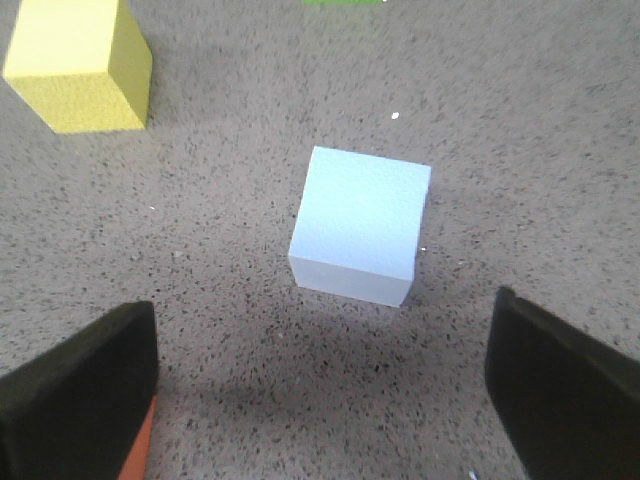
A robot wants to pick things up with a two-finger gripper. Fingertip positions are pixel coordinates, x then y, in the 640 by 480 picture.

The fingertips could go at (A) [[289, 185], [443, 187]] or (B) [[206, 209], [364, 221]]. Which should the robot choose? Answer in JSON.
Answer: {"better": "A", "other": "finger_hits_object"}

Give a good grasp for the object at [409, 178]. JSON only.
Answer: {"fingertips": [[286, 218], [435, 247]]}

